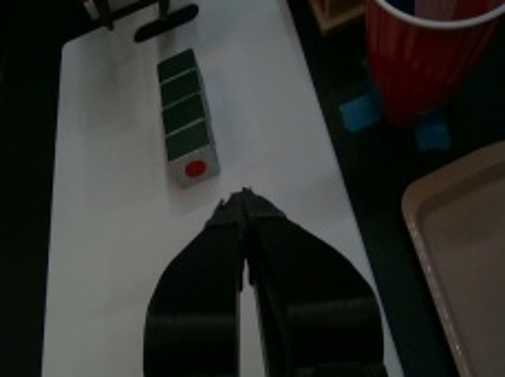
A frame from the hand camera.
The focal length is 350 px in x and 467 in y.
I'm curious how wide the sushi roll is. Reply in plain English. roughly 3.8 cm
